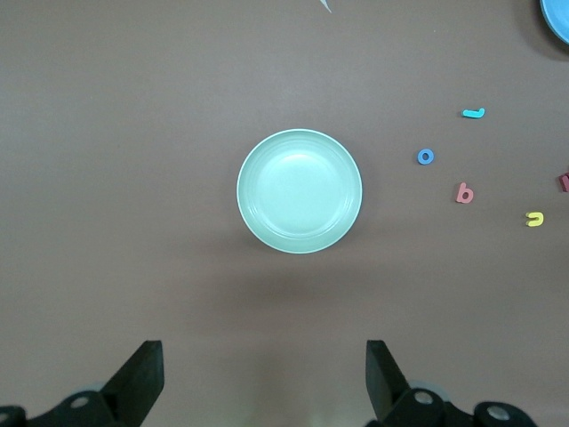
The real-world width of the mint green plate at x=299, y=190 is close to 20 centimeters.
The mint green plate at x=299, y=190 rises 2 centimeters from the tabletop.
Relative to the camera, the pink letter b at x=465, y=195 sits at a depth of 56 centimeters.
